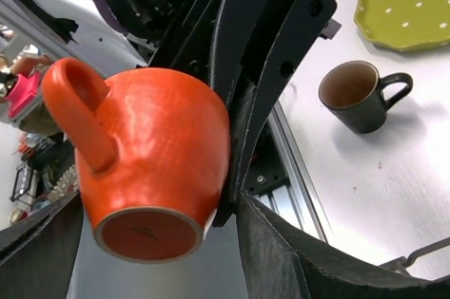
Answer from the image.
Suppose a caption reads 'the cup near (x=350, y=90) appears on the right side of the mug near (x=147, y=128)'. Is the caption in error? no
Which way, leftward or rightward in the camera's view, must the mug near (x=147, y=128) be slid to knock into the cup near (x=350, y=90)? rightward
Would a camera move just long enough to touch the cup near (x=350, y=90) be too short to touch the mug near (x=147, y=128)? no
